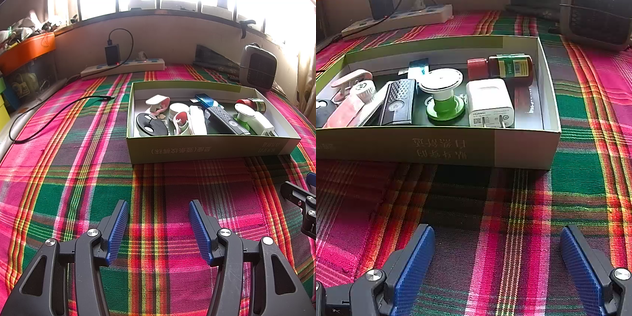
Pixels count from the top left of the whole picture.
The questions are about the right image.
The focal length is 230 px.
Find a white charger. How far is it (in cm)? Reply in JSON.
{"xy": [490, 103], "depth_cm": 15.8}
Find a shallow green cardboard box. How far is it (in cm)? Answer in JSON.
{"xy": [423, 148], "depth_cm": 13.8}
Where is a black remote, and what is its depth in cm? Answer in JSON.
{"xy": [398, 103], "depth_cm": 15.8}
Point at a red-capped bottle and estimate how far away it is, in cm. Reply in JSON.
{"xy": [508, 66], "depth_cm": 17.9}
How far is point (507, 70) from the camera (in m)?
0.180
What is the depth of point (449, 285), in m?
0.105
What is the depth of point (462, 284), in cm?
10.6
